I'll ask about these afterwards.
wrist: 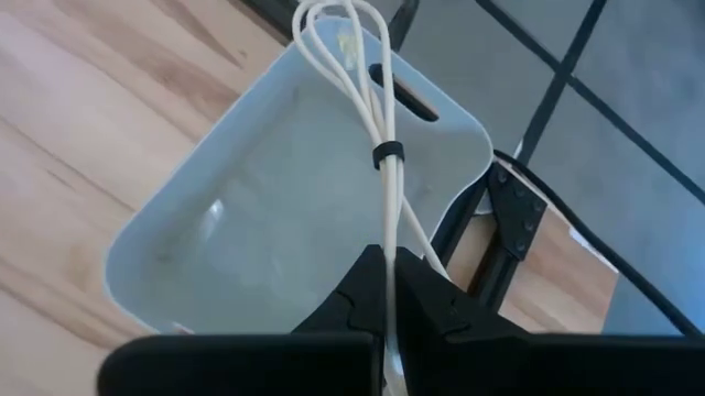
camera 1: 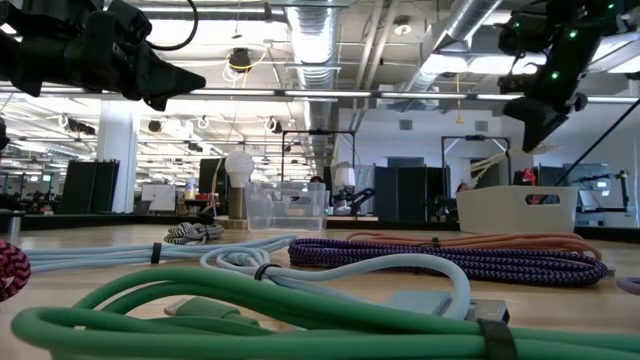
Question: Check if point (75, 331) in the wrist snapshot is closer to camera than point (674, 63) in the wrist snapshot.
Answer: Yes

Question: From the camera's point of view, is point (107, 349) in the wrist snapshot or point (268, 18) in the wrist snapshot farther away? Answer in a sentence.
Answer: Point (268, 18) in the wrist snapshot is deeper.

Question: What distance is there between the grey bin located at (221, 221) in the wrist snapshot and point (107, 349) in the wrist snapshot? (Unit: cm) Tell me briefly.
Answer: About 9.5 centimetres.

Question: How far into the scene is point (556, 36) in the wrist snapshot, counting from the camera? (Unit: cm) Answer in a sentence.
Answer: It's roughly 161.0 centimetres from the lens.

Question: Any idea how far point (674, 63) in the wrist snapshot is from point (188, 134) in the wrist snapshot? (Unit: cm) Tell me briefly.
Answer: ~250.9 centimetres

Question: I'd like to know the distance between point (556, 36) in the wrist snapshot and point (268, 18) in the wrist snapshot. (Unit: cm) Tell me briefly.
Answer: Around 177.5 centimetres.

